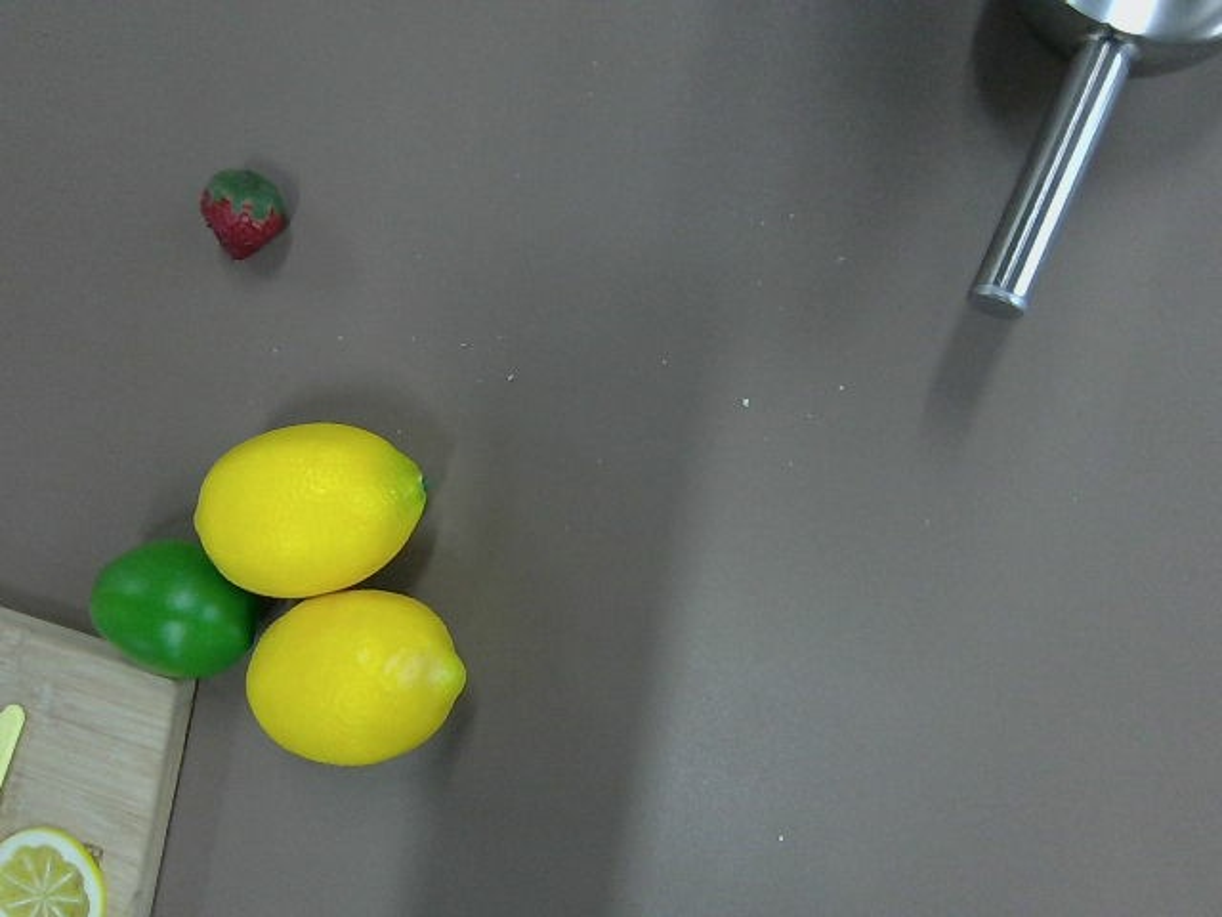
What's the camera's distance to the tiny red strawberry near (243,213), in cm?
About 35.6 centimetres

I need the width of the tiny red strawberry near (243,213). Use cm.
About 3.2 centimetres

